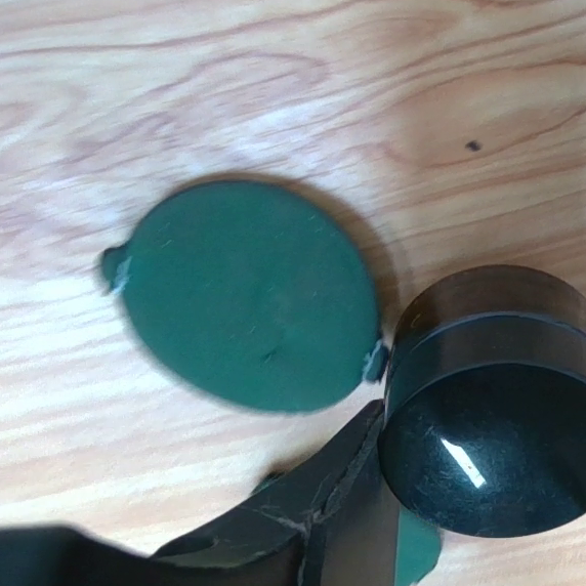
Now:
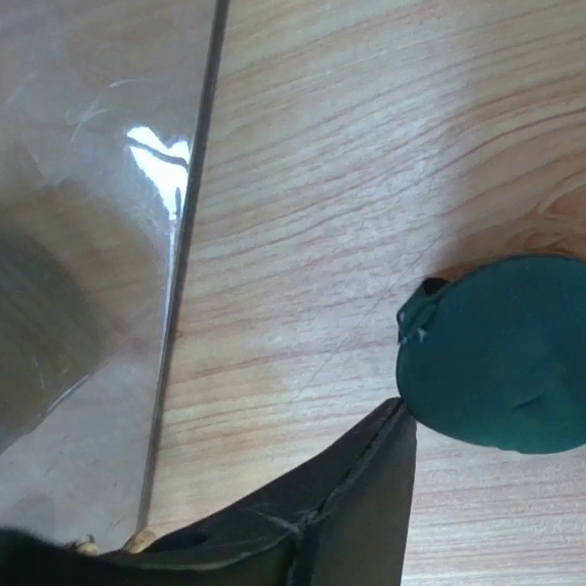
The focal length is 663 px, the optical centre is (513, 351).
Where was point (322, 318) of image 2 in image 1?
out of view
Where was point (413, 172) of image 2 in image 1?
out of view
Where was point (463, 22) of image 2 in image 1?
out of view
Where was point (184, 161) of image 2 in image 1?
out of view
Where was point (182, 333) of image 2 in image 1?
out of view
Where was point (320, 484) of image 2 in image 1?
on the gripper
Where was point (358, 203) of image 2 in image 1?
out of view
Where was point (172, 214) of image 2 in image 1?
out of view
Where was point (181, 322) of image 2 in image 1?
out of view
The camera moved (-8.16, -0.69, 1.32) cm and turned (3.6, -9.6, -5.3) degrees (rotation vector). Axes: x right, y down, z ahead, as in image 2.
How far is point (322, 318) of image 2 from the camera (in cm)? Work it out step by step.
Match in image 1: out of view, so can't triangulate
Depth ≈ 14.9 cm
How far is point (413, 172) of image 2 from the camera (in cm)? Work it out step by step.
Match in image 1: out of view, so can't triangulate
Depth ≈ 12.9 cm
